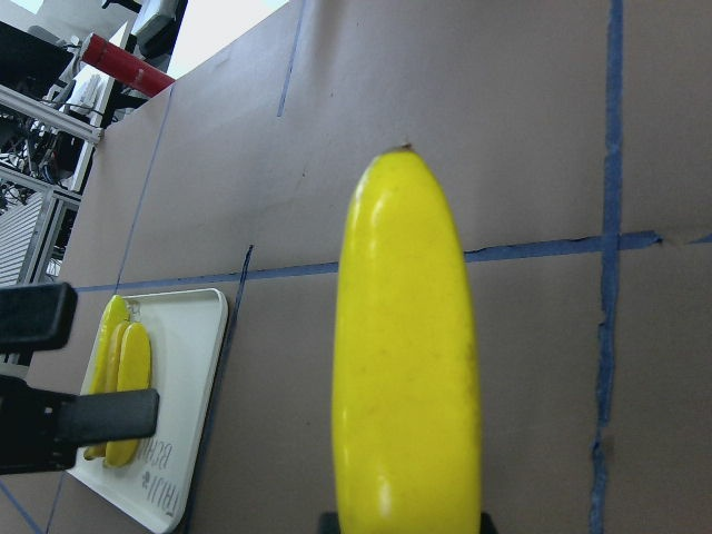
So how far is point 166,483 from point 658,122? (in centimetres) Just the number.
57.9

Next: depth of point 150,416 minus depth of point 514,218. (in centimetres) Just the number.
-8.0

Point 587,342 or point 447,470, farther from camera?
point 587,342

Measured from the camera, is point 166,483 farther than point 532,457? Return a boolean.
True

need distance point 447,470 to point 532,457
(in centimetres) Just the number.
20.7

